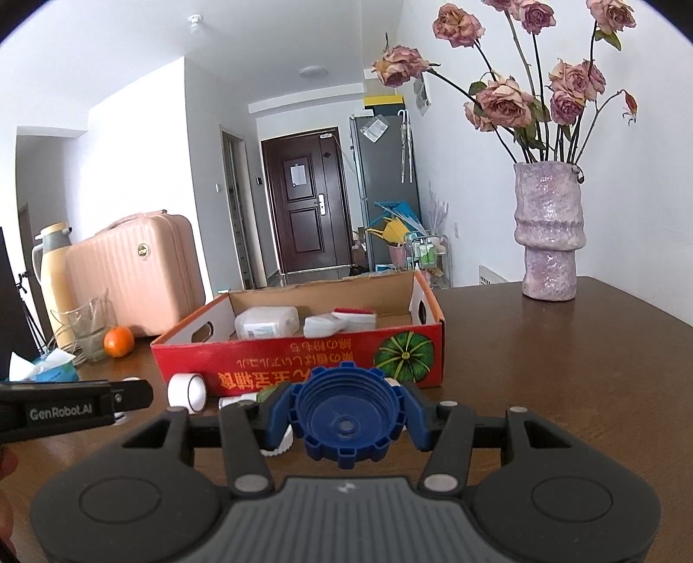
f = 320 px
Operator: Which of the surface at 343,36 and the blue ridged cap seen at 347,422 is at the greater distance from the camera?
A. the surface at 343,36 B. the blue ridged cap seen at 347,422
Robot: A. the surface at 343,36
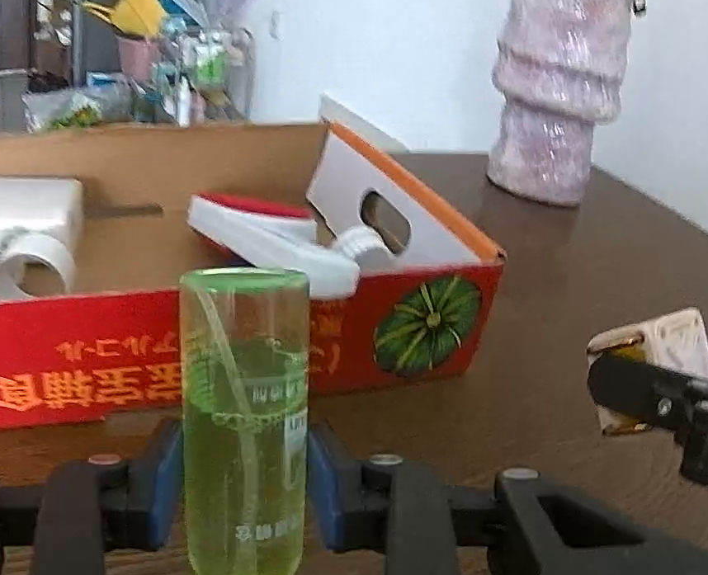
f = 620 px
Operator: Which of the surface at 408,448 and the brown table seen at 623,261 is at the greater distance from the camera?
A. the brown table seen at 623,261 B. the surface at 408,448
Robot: A. the brown table seen at 623,261
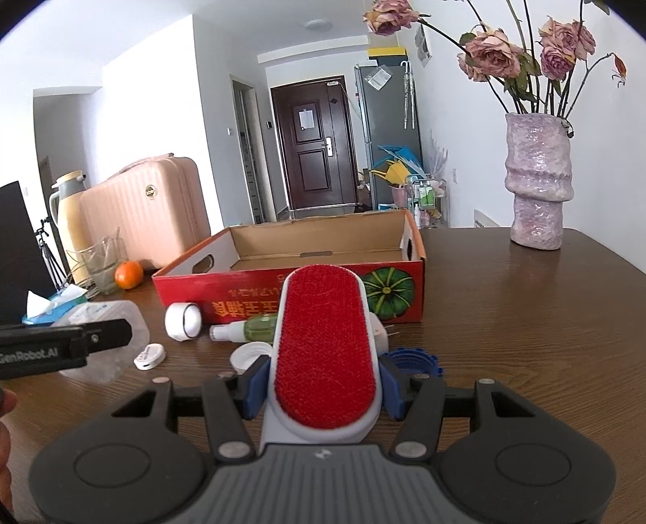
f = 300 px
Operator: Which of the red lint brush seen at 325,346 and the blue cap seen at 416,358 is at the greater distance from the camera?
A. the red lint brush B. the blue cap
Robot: B. the blue cap
